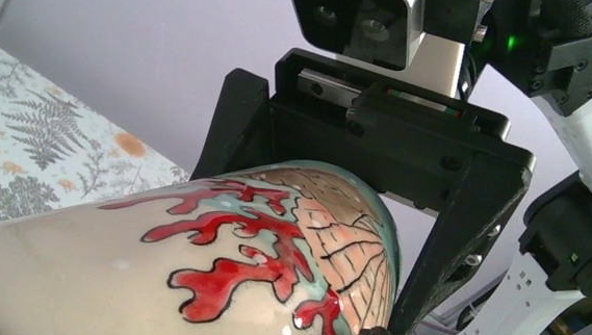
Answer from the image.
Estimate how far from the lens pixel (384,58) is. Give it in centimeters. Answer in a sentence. Relative to the camera, pixel (384,58) sits at a depth of 16.9 centimeters.
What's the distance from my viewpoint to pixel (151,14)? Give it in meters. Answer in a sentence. The z-distance from the camera to pixel (151,14) is 0.644 meters.
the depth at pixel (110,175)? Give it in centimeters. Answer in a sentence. Pixel (110,175) is at a depth of 57.4 centimeters.
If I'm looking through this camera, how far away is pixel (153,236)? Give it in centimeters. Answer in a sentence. In this image, the depth of pixel (153,236) is roughly 7.6 centimeters.
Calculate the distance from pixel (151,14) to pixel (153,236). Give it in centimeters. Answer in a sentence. The distance from pixel (151,14) to pixel (153,236) is 64.0 centimeters.
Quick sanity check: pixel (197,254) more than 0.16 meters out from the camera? No
